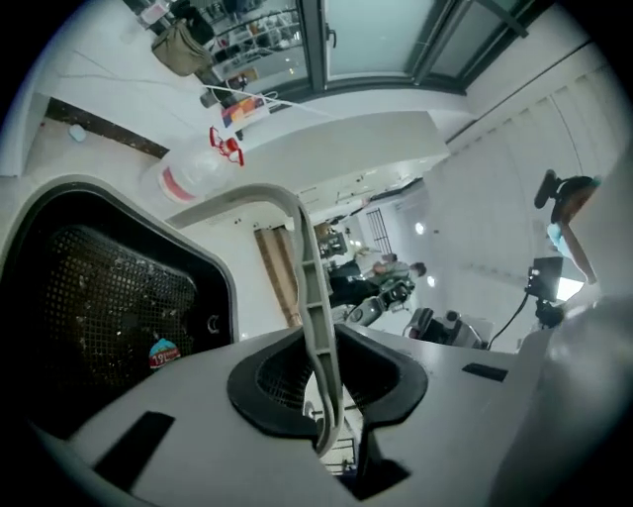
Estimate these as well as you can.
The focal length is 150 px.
[request] What is the distance between the camera and the spot at pixel (373, 221) (cm)? Number only.
[reply] 529.3
[request] What is the distance between the camera and the spot at pixel (253, 171) (cm)? Number only.
[reply] 89.1
[request] What is the distance between the camera and the spot at pixel (290, 149) (cm)? Number only.
[reply] 86.6
[request] What is the distance between the camera and the spot at pixel (221, 238) (cm)? Number only.
[reply] 102.1
[request] What is the distance between the camera and the spot at pixel (287, 298) (cm)? Number only.
[reply] 167.1
[request] What is the distance between the camera and the spot at pixel (443, 206) (cm)? Number only.
[reply] 211.1
[request] Distance of the spot at pixel (306, 156) from the lens (cm)? Number only.
[reply] 86.7
